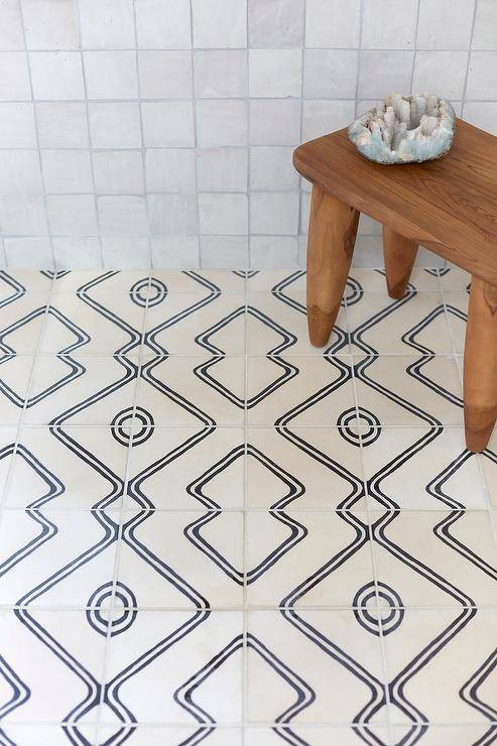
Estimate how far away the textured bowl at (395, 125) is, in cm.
162.1
